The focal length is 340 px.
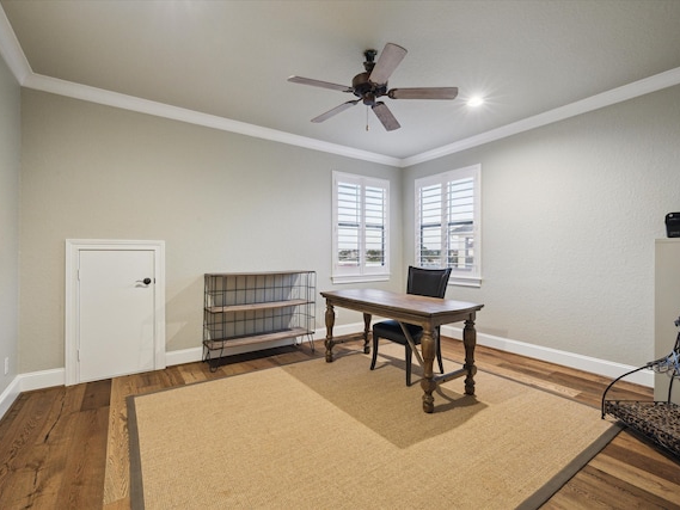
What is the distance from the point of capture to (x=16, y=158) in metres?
2.66

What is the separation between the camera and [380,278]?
5228mm

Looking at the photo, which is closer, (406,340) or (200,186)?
(406,340)

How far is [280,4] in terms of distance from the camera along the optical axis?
2049 millimetres

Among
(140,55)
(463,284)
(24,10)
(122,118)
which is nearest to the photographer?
(24,10)

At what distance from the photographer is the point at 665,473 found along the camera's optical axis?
1.87 meters

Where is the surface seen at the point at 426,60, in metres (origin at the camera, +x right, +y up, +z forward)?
(0.67, 1.52, 2.65)

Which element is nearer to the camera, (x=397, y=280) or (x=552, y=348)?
(x=552, y=348)

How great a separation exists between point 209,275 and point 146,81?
6.19ft

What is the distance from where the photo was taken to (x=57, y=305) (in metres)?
2.89

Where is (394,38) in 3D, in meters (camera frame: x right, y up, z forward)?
(0.38, 1.52, 2.37)

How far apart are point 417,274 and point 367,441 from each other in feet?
6.46

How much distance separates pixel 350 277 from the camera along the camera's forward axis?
4879 millimetres

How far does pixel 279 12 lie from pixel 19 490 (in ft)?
9.87

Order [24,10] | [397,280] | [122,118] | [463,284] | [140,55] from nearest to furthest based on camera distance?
[24,10]
[140,55]
[122,118]
[463,284]
[397,280]

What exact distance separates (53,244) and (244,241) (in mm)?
1759

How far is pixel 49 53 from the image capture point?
247 centimetres

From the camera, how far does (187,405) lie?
8.40 ft

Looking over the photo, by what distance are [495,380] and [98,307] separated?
374cm

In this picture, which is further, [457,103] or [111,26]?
[457,103]

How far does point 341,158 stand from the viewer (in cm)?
481

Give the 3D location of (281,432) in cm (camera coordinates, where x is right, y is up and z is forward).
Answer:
(-39, -117, 219)

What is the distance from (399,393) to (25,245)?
3402mm
